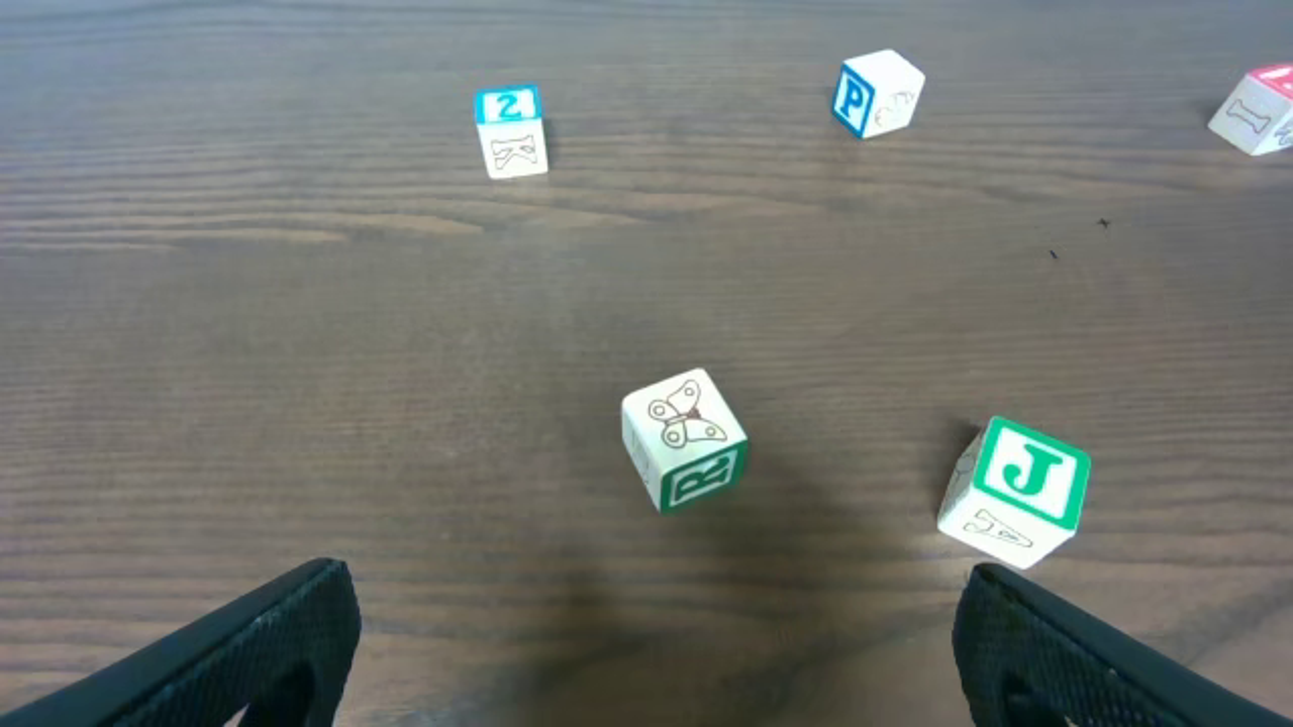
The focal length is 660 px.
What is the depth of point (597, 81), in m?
0.37
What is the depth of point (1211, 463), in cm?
22.8
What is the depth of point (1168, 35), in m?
0.41
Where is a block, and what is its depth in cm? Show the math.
Pixel: (683, 435)
Edge pixels: (659, 382), (709, 493)
Apparent size = √((709 - 659)² + (493 - 382)²) = 122 px
Actual size ≈ 3.9 cm
Distance = focal length × actual size / apparent size = 660 × 3.9 / 122 = 21.1 cm
